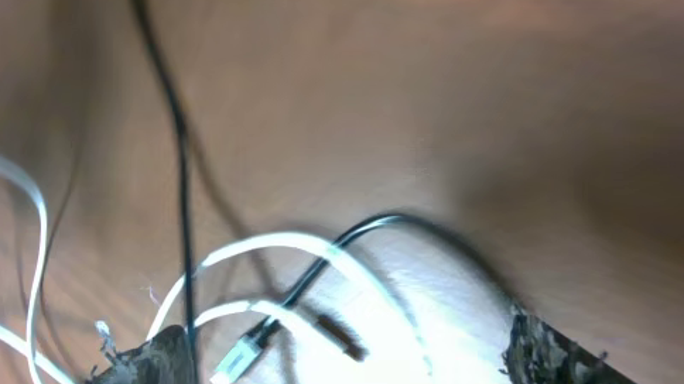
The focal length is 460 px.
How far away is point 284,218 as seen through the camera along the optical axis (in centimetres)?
18.3

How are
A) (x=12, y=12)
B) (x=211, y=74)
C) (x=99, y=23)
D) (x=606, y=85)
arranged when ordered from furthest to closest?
(x=12, y=12) → (x=99, y=23) → (x=211, y=74) → (x=606, y=85)

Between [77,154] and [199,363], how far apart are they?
5.15 inches

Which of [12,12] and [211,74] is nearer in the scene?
[211,74]

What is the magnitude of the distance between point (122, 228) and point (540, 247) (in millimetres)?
189

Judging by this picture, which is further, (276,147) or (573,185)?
(276,147)

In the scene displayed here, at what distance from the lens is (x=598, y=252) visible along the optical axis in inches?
5.33

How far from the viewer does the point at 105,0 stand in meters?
0.237

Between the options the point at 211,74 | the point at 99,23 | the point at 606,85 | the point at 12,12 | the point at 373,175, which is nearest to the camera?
the point at 606,85

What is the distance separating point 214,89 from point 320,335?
114mm

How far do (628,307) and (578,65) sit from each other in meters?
0.073

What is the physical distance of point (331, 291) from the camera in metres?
0.173

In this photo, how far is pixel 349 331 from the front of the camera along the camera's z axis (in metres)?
0.169

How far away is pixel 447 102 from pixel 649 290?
83 mm

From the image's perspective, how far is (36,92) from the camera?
0.855ft

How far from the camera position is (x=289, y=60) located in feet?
0.609

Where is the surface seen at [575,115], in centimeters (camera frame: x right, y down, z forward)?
(7.1, -2.3, 14.0)

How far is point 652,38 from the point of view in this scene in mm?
132

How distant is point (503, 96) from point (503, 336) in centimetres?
7.7

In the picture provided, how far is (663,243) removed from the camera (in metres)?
0.128

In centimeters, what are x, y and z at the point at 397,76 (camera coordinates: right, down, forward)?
(2.0, -4.1, 16.5)

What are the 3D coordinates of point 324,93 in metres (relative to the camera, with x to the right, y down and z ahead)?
(-0.007, -0.038, 0.178)

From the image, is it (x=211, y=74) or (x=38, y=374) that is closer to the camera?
(x=211, y=74)
